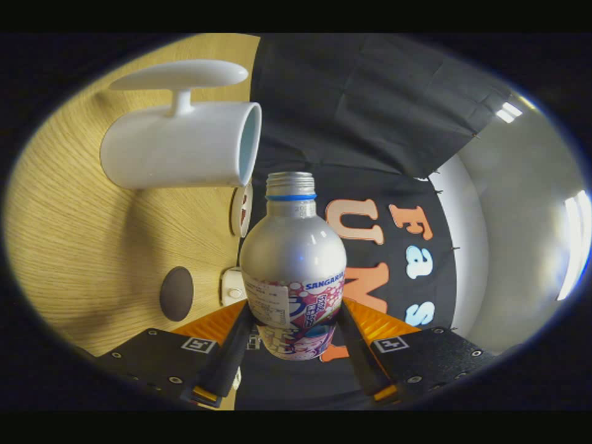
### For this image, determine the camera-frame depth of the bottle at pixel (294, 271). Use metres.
0.097 metres

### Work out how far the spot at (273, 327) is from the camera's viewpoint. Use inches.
4.4 inches

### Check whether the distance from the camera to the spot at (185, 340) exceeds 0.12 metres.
no

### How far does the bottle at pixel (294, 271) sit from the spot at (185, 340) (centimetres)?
6.9 centimetres

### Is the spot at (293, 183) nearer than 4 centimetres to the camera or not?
no

